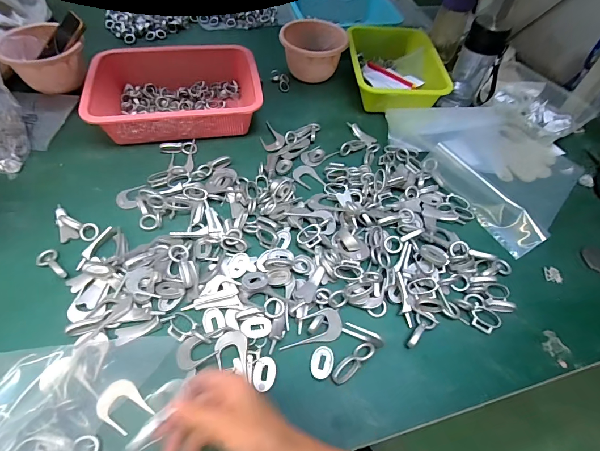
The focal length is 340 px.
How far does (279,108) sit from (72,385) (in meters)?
0.587

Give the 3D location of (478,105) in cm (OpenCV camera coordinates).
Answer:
(39.1, -26.2, 73.9)

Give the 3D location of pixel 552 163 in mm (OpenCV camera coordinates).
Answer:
(500, -123, 666)

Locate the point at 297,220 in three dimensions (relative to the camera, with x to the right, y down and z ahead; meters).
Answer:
(-0.004, -0.008, 0.517)

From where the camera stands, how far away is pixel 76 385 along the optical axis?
1.231 ft

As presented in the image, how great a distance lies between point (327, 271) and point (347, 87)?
499 millimetres

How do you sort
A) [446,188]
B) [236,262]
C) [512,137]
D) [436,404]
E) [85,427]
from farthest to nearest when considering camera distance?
[512,137]
[446,188]
[236,262]
[436,404]
[85,427]

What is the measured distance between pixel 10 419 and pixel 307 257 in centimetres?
38.1

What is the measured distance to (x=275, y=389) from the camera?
391 millimetres

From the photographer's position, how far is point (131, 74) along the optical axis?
690 mm

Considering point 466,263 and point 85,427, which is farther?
point 466,263

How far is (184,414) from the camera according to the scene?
0.938 feet

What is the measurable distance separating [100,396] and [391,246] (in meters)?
0.422

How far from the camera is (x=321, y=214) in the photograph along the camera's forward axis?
0.538 metres

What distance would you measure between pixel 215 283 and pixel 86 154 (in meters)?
0.381

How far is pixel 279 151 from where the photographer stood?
641 millimetres

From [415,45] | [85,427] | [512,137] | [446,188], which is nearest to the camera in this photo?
[85,427]

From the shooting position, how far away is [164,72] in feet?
2.366

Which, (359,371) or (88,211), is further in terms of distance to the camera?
(88,211)

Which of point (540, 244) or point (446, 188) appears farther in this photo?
point (446, 188)

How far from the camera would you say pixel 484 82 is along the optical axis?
71.5 centimetres

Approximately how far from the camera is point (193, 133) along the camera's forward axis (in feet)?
2.098

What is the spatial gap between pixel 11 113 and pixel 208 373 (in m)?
0.647
